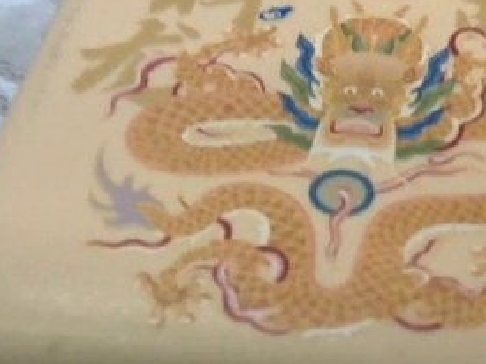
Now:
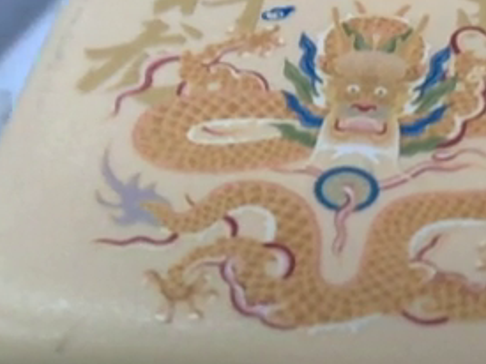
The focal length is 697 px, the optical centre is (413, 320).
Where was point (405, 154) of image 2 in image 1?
moved
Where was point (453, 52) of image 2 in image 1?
moved
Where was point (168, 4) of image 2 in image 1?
moved
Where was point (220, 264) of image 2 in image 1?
moved
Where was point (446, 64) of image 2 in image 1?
moved
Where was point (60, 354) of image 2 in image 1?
moved
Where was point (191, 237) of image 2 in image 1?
moved
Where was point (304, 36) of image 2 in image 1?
moved
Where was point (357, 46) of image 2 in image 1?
moved
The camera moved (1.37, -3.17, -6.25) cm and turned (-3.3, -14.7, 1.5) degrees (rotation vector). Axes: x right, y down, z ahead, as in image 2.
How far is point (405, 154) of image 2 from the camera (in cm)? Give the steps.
In image 1: it moved, so can't triangulate
Depth by eye ≈ 5.8 cm
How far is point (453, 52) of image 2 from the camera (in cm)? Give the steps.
In image 1: it moved, so can't triangulate
Depth by eye ≈ 6.3 cm
